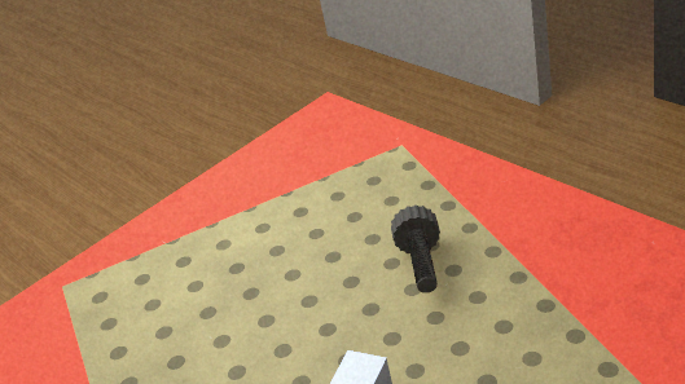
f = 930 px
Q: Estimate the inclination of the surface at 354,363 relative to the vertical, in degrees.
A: 90°
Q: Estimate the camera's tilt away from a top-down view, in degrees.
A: 54°
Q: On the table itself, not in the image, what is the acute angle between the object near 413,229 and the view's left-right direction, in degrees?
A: 86°
